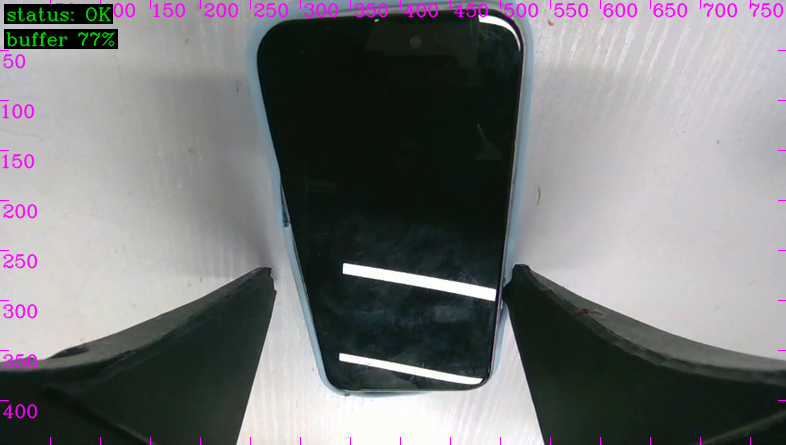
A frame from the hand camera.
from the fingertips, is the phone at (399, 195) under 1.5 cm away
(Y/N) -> N.
